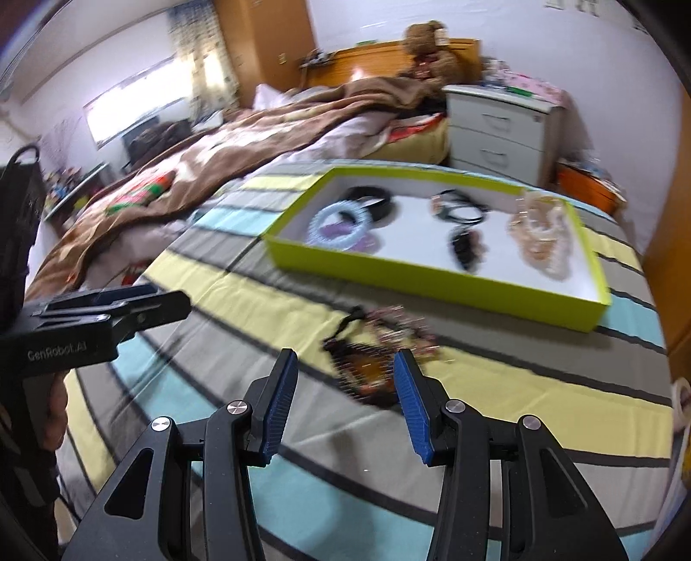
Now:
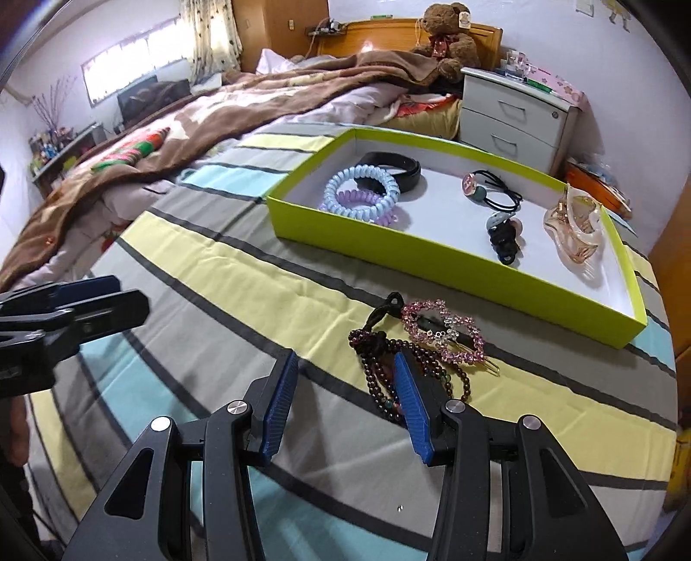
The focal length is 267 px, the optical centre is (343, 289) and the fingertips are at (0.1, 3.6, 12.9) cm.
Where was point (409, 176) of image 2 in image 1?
[381, 205]
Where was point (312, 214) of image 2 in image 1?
[299, 248]
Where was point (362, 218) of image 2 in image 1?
[339, 246]
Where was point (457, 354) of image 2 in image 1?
[412, 348]
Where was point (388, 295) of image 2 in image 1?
[353, 308]
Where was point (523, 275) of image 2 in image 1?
[478, 278]
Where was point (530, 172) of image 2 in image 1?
[497, 183]
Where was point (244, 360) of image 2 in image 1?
[250, 361]
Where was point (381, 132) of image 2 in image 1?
[360, 167]
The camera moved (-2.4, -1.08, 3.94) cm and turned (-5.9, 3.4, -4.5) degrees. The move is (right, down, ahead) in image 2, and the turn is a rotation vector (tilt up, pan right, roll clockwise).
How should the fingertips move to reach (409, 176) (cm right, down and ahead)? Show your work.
Same point in image 1: (381, 205)
Lens distortion: too large to triangulate
Depth by eye ≈ 19.6 cm
Right of the camera ≈ 5.3 cm
Down from the camera ≈ -9.2 cm
From the fingertips = (right, down, depth) - fingertips = (5.3, -9.2, 19.6) - (0.1, 3.6, 12.9) = (5.2, -12.8, 6.7) cm
Would closing now pinch that exact spot? no
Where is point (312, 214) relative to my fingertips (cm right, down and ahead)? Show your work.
Same point in image 1: (299, 248)
Lens distortion: small
Corrected for the turn = (299, 248) rotated by (5.9, -3.4, 4.5) degrees = (286, 215)
Shift in x = 286 - 312 = -26 px
Pixels from centre = 286 - 343 = -57 px
Depth = (focal length · move right - pixels from centre · move ahead) / shift = (267 · (-2.4) - (-57) · 3.94) / (-26) = (-640.8 - (-224.58)) / (-26) = -416.22 / (-26) = 16.0 cm
Right of the camera ≈ -1.9 cm
Down from the camera ≈ -4.7 cm
From the fingertips = (right, down, depth) - fingertips = (-1.9, -4.7, 16.0) - (0.1, 3.6, 12.9) = (-2.0, -8.3, 3.1) cm
Would closing now pinch that exact spot? no
